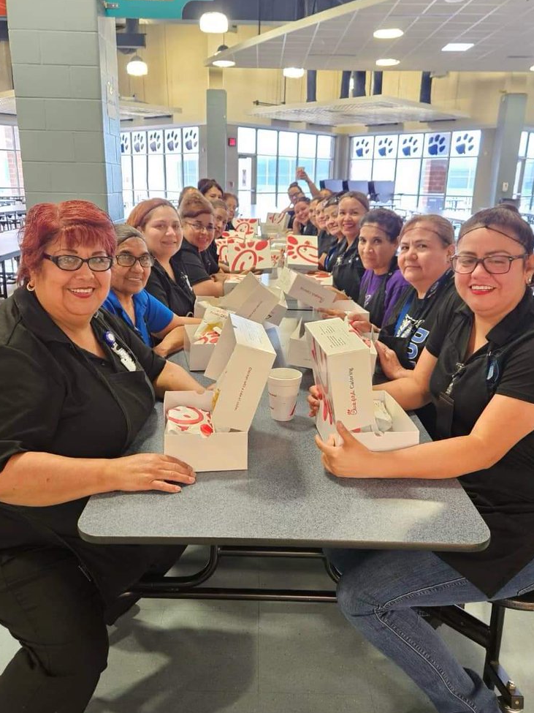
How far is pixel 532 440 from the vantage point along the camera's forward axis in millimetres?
1344

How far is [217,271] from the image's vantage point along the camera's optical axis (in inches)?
183

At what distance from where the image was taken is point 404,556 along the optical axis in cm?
142

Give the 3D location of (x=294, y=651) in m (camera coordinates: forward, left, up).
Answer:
(1.83, -0.09, -0.99)

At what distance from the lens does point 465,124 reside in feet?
45.7

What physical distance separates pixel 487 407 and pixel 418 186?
17.4m

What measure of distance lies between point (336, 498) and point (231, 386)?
0.35 meters

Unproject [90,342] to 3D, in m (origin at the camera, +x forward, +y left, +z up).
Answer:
(1.45, 0.48, 0.04)

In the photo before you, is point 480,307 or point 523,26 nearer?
point 480,307

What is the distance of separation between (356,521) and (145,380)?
76 cm

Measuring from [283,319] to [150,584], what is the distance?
160cm

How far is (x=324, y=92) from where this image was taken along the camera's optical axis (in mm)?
15938

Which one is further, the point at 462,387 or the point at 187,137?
the point at 187,137

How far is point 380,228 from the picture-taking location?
2.71 meters

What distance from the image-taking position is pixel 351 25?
6356 mm

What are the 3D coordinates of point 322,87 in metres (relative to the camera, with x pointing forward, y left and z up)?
(15.84, -1.66, 8.02)

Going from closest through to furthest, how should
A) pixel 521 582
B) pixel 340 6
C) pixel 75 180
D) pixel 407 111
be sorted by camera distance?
pixel 521 582
pixel 75 180
pixel 340 6
pixel 407 111

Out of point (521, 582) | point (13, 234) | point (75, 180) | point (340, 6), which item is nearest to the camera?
point (521, 582)

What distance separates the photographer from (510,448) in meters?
1.34

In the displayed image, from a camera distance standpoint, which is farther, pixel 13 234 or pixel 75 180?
pixel 13 234

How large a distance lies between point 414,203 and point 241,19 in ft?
32.3

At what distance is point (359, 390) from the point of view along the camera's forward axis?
1.27 metres

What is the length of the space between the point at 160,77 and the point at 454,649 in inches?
611
